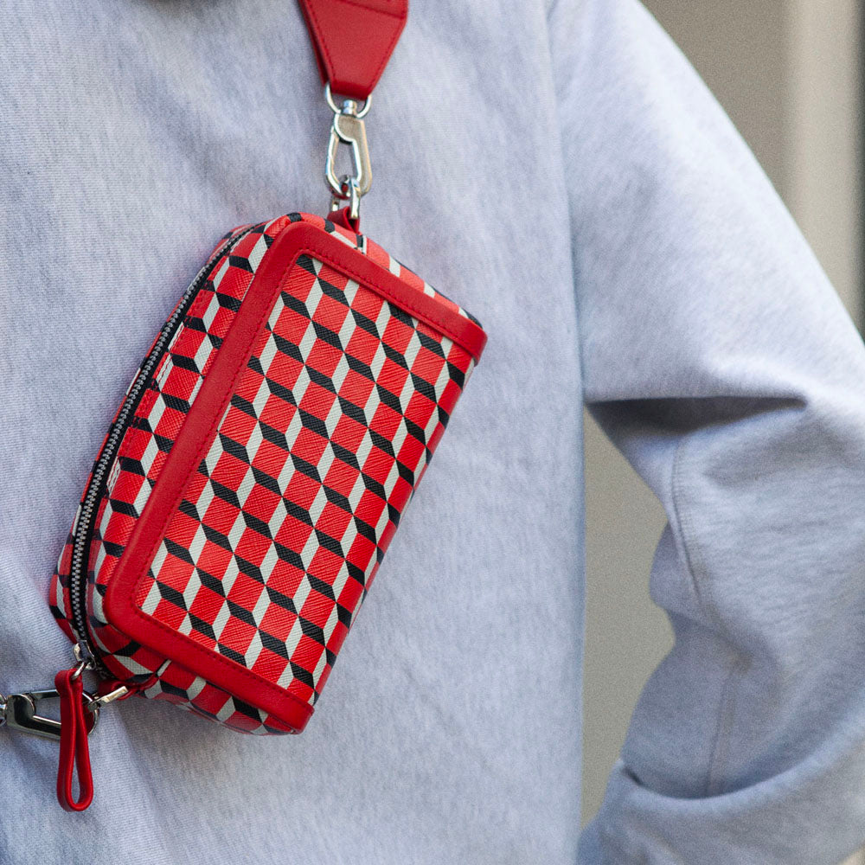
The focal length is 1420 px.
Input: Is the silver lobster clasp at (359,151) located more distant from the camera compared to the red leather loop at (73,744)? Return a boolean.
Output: true
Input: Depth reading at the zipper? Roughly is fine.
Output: About 0.53 metres from the camera.
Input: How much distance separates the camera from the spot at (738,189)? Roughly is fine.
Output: The depth is 0.70 metres.
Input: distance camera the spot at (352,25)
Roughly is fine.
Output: Somewhere near 0.62 metres.
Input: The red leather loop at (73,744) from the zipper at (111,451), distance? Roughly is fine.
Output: The distance is about 0.11 metres.
